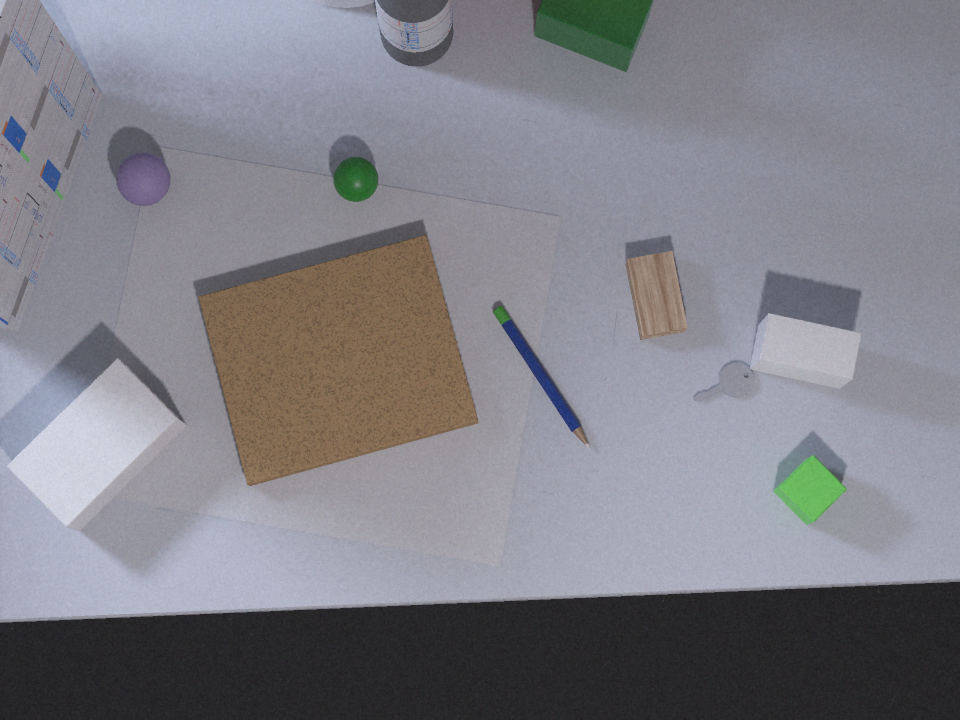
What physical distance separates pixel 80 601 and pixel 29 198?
1.042 feet

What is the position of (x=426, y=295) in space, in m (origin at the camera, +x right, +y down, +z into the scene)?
(-0.042, -0.051, 1.590)

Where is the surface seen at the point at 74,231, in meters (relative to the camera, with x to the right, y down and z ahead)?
(-0.327, -0.104, 1.619)

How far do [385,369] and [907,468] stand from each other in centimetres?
42.1

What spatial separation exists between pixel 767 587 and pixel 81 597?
53.9 cm

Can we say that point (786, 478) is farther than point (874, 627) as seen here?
No

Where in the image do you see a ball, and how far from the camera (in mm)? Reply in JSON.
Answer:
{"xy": [355, 179], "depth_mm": 1588}

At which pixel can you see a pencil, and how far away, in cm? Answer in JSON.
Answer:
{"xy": [540, 373], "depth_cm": 159.4}

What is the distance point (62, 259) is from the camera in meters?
1.615

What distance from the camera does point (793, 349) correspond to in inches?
60.96

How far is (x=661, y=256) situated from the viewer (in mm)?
1596

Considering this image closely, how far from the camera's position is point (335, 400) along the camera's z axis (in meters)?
1.577

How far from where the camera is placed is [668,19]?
1647 millimetres

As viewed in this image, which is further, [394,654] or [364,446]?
[394,654]

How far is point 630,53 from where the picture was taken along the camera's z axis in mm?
1588

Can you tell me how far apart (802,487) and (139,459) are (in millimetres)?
513

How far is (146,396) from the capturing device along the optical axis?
5.077ft

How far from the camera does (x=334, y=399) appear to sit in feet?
5.175
